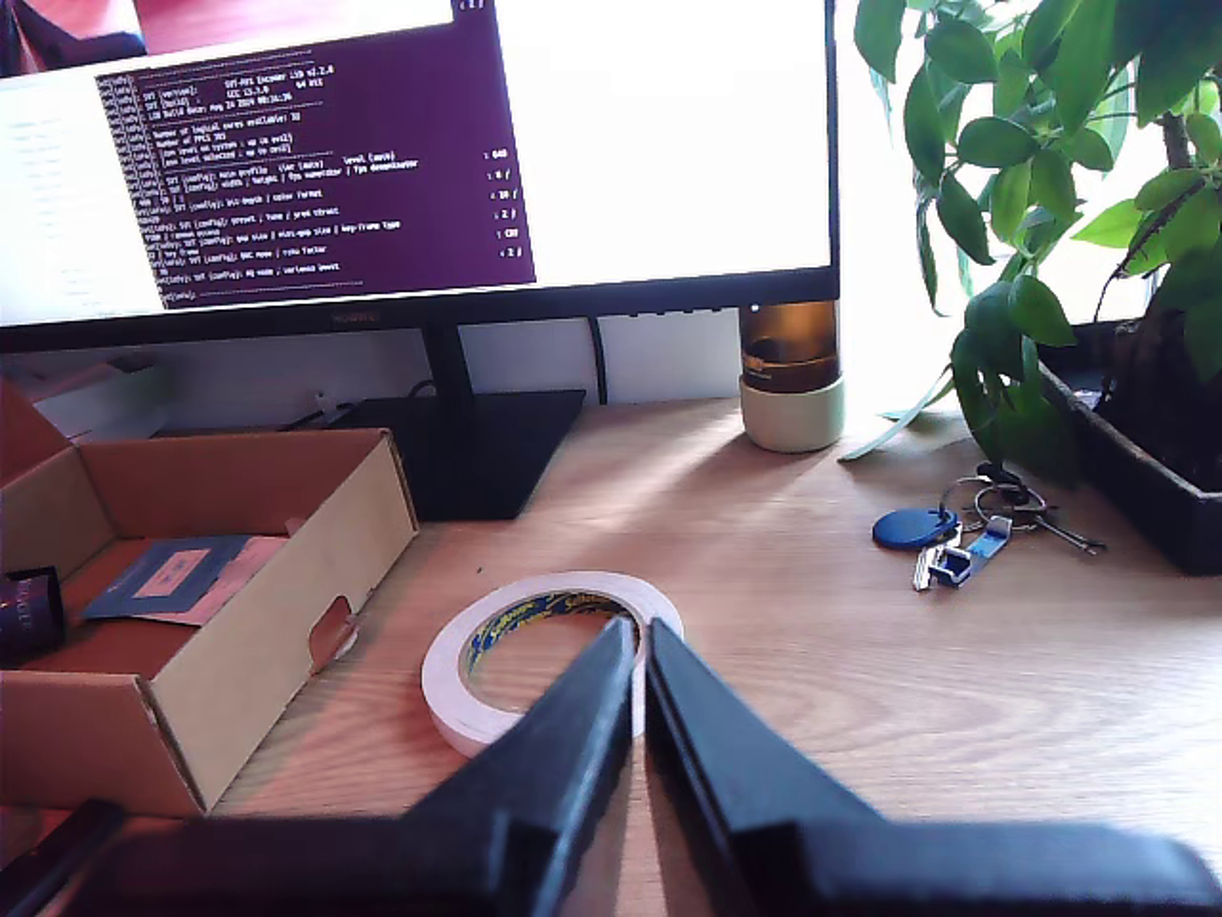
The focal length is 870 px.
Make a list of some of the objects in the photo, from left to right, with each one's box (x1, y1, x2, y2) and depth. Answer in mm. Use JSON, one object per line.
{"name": "brown cardboard box", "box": [0, 386, 418, 816], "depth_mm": 305}
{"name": "black computer monitor", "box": [0, 0, 838, 453], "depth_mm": 462}
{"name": "black cylindrical object", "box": [0, 567, 65, 667], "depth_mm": 431}
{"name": "blue card", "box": [84, 535, 248, 619], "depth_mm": 493}
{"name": "masking tape roll", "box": [422, 571, 684, 757], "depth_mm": 344}
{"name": "green potted plant", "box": [853, 0, 1222, 571], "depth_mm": 443}

